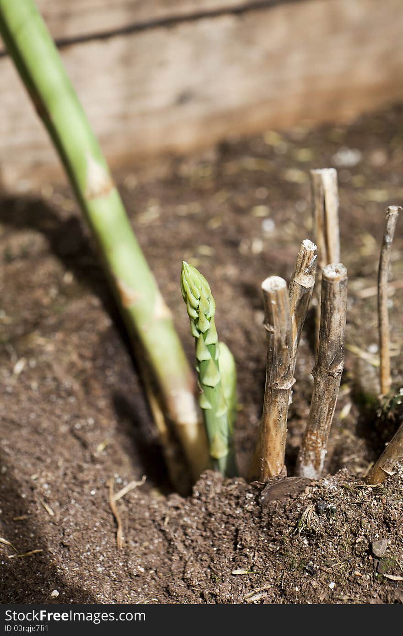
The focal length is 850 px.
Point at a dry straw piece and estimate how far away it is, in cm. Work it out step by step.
Position in the image: (326, 372)
Edges: (311, 477), (339, 263)
Size in pixels = √((339 − 311)² + (477 − 263)²) = 216 px
Actual size ≈ 8.4 cm
Depth = focal length × actual size / size in pixels = 850 × 8.4 / 216 = 33.1 cm
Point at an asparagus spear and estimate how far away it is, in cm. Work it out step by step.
Position in the image: (209, 368)
Edges: (190, 265), (226, 475)
Size in pixels = √((226 − 190)² + (475 − 265)²) = 213 px
Actual size ≈ 8.7 cm
Depth = focal length × actual size / size in pixels = 850 × 8.7 / 213 = 34.7 cm
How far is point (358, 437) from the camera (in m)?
0.392
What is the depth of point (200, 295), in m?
0.325
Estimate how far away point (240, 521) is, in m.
0.357
